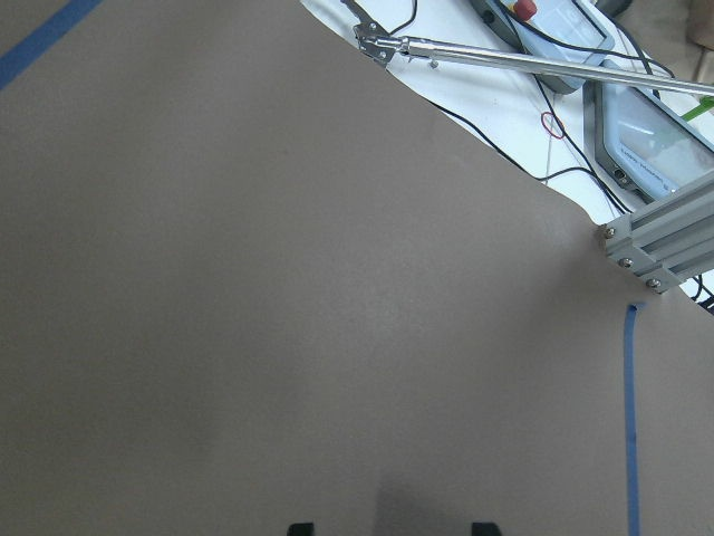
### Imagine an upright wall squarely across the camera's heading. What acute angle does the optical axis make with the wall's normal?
51°.

